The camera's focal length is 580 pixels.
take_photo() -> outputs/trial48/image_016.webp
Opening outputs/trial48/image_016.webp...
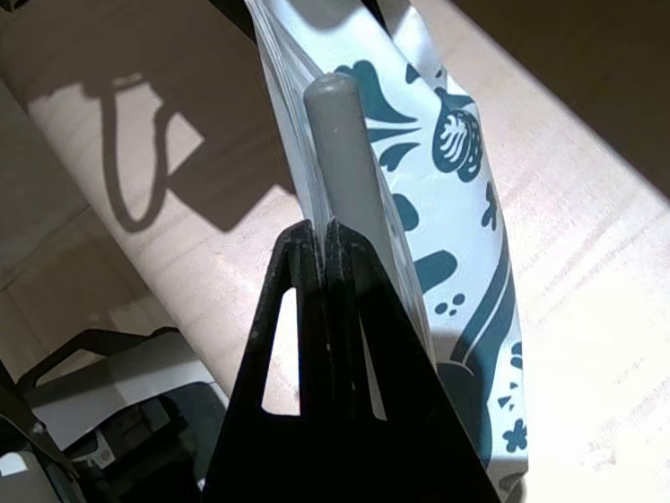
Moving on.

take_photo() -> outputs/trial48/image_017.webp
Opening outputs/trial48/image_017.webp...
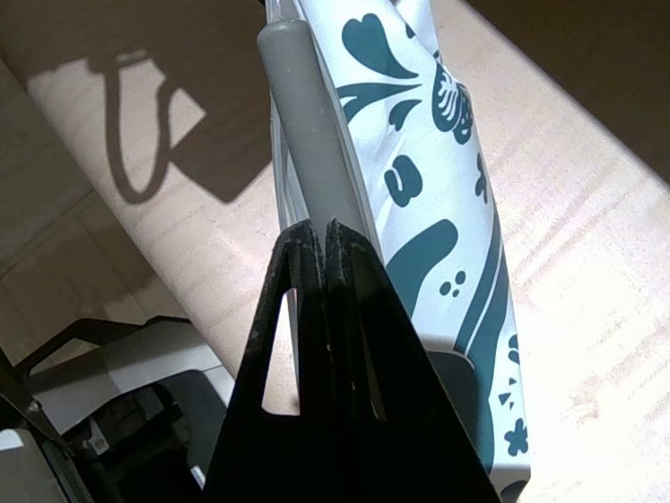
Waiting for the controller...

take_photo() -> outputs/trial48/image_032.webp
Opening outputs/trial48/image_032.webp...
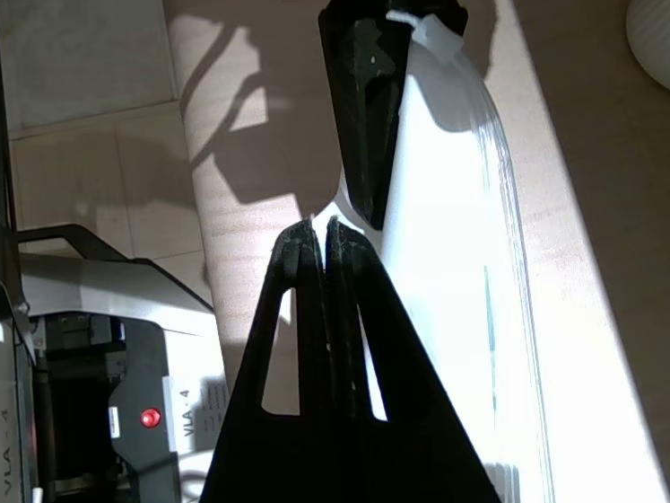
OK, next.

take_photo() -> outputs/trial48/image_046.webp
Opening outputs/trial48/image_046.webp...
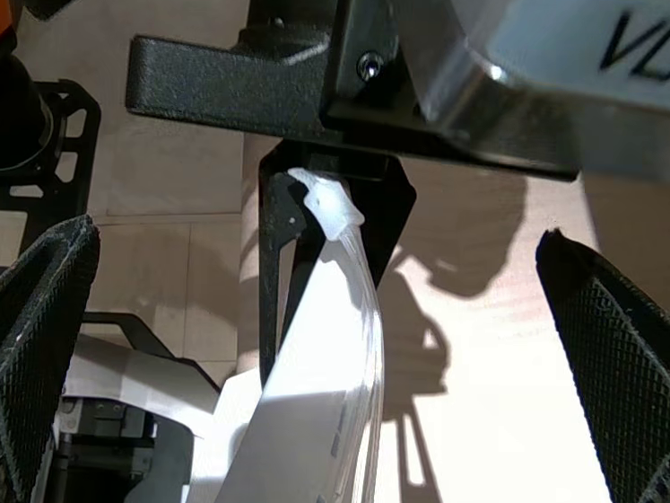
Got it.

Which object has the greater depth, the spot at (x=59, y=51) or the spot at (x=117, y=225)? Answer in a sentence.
Of the spot at (x=59, y=51) and the spot at (x=117, y=225), the more remote from the camera is the spot at (x=59, y=51).
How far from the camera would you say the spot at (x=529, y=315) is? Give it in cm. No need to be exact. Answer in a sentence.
The distance from the camera to the spot at (x=529, y=315) is 35 cm.
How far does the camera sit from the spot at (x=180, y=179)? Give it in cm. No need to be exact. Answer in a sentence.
Relative to the camera, the spot at (x=180, y=179) sits at a depth of 141 cm.
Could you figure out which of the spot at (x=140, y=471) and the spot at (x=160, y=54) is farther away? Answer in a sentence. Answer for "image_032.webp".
Depth comparison of the spot at (x=140, y=471) and the spot at (x=160, y=54): the farther is the spot at (x=160, y=54).
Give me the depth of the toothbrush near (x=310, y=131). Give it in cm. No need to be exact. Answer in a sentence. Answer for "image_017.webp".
The photo places the toothbrush near (x=310, y=131) at a depth of 12 cm.
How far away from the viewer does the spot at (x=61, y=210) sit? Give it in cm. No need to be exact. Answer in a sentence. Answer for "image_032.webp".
From the lens, the spot at (x=61, y=210) is about 119 cm away.
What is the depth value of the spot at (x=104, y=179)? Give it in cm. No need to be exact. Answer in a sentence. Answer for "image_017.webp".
Looking through the camera, the spot at (x=104, y=179) is about 31 cm away.
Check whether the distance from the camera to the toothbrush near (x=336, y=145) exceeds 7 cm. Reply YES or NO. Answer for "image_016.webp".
YES
